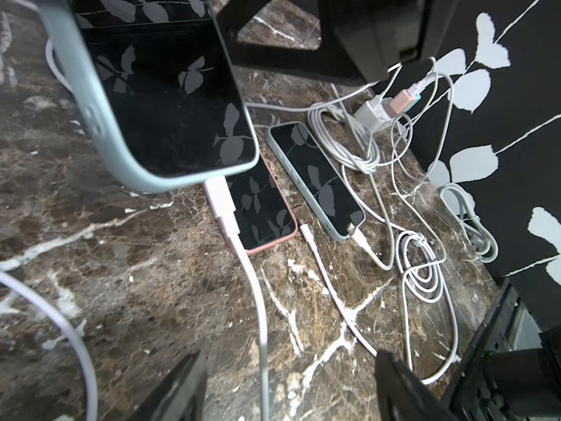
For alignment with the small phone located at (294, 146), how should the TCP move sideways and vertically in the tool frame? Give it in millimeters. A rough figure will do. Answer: right 6, up 23
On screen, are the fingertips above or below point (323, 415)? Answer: above
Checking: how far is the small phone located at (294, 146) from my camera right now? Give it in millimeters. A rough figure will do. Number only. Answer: 309
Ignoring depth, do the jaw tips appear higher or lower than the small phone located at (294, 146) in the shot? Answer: lower
